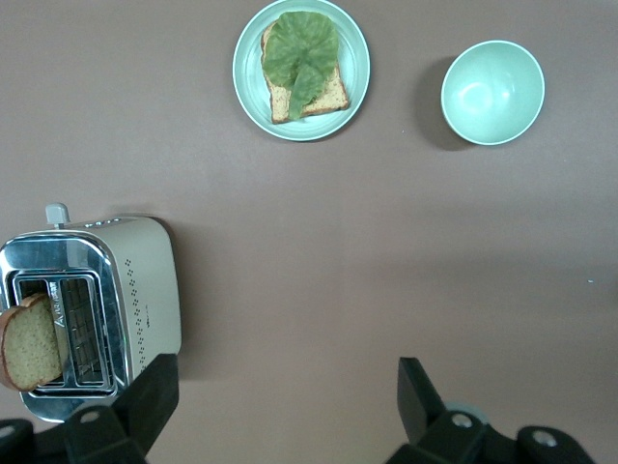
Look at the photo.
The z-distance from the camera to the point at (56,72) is 58.2 cm.
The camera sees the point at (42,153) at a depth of 60.4 cm.
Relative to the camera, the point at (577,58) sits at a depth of 53.4 cm.
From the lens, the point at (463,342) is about 61.1 cm away.
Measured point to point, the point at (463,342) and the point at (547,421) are 20.2 cm apart.
